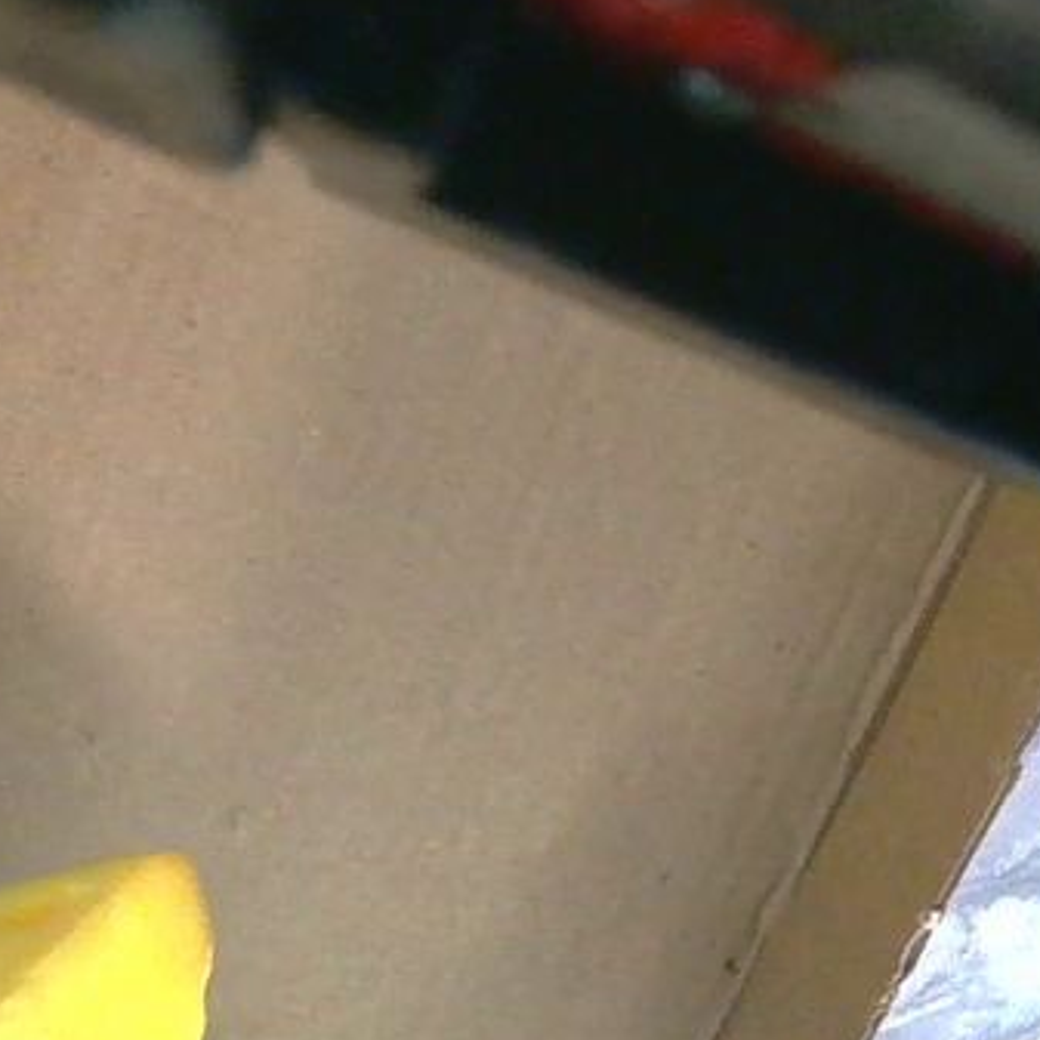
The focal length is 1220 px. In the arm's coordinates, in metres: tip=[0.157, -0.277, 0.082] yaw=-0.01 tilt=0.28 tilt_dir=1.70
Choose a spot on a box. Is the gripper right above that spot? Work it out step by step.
Box: at (575, 689)
Where the gripper would land: (694, 643)
Offset right in the image ≈ -0.016 m
Offset up in the image ≈ -0.006 m
Image right, in the arm's axes = (cos(yaw), sin(yaw)) = (cos(-0.01), sin(-0.01)) = (1.000, -0.010)
Image up, in the arm's axes = (-sin(yaw), cos(yaw)) = (0.010, 1.000)
Move = offset right * image right + offset up * image up = -0.016 * (1.000, -0.010) + (-0.006) * (0.010, 1.000) = (-0.016, -0.006) m
New position = tip + move = (0.157, -0.277) + (-0.016, -0.006) = (0.141, -0.283) m
Distance to move = sqrt((-0.016)^2 + (-0.006)^2) = 0.017 m
Lined up (within 0.02 m)? 0.017 < 0.02, so yes
